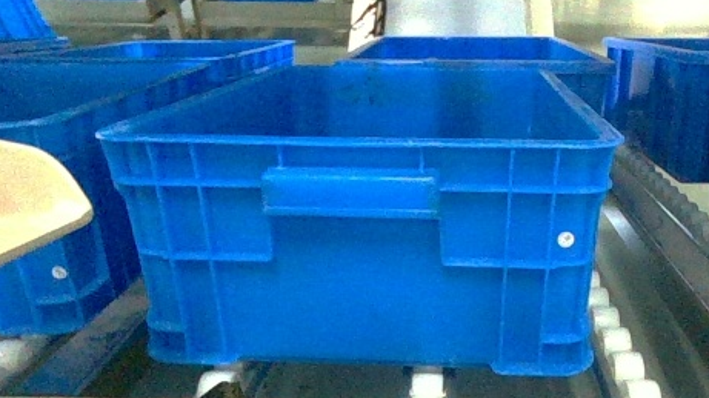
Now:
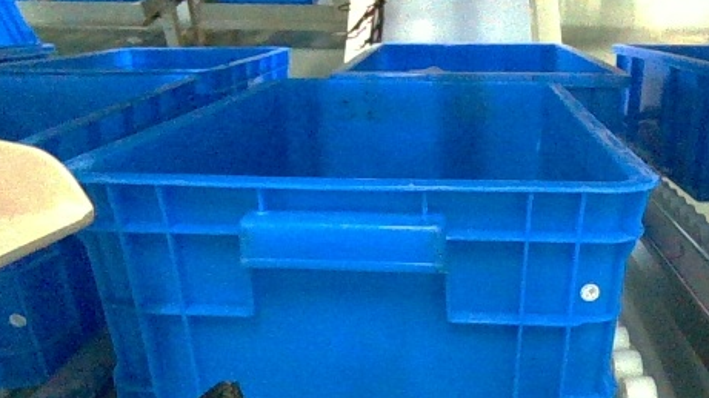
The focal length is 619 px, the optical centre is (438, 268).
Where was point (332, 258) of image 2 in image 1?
[342, 206]
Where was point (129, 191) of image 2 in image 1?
[166, 149]
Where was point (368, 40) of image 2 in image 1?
[371, 32]
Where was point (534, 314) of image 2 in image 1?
[517, 258]
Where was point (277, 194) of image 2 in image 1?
[294, 151]
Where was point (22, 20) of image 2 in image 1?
[38, 14]
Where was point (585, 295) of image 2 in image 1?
[561, 242]
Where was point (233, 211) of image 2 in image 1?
[255, 167]
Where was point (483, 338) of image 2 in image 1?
[473, 282]
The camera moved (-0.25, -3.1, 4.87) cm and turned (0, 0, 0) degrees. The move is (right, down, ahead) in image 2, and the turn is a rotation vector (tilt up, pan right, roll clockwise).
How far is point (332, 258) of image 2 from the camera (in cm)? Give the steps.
Same point in image 1: (342, 206)
Lens distortion: small
With the camera's turn undone = (342, 206) rotated by (0, 0, 0) degrees = (342, 206)
Disparity in y = 206 − 258 = -52 px
Pixels from centre = 206 − 268 = -62 px
Depth = (focal length × move down − pixels from centre × move ahead) / disparity = (619 × (-3.1) − (-62) × 4.87) / (-52) = (-1918.9 − (-301.94)) / (-52) = -1616.96 / (-52) = 31.1 cm
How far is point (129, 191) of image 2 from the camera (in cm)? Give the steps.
Same point in image 1: (166, 149)
Lens distortion: small
With the camera's turn undone = (166, 149) rotated by (0, 0, 0) degrees = (166, 149)
Disparity in y = 149 − 191 = -42 px
Pixels from centre = 149 − 268 = -119 px
Depth = (focal length × move down − pixels from centre × move ahead) / disparity = (619 × (-3.1) − (-119) × 4.87) / (-42) = (-1918.9 − (-579.53)) / (-42) = -1339.37 / (-42) = 31.9 cm
